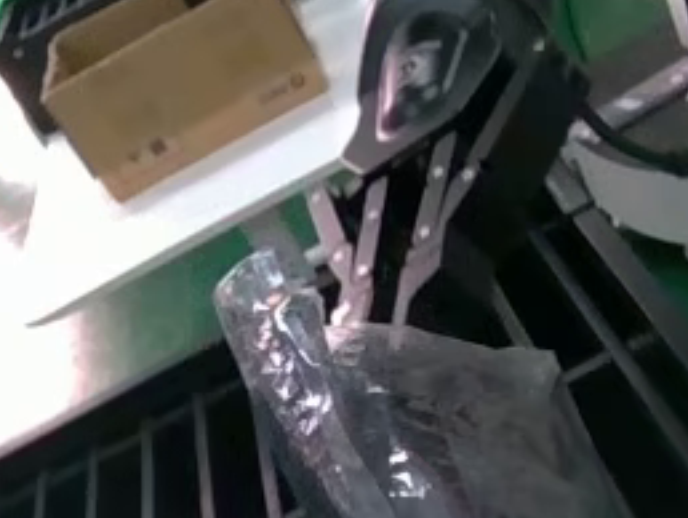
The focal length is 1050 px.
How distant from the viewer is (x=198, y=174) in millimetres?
1259

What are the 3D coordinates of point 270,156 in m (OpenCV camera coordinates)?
(-0.084, -0.116, 1.208)

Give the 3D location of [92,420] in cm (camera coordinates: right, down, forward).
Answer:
(-16.1, 10.3, 66.5)

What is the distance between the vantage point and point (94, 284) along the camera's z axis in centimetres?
114.9

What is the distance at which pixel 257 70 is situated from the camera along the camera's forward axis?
4.142 feet

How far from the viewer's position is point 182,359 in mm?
659

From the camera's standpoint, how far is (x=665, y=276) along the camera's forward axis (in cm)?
182.3

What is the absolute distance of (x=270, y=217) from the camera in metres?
1.246

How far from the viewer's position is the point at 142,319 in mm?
2673

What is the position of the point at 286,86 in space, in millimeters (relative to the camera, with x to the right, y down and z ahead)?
(-69, -207, 1280)

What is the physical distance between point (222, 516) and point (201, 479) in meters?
0.029

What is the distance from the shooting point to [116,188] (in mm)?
1292

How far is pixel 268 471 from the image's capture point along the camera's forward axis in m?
0.574
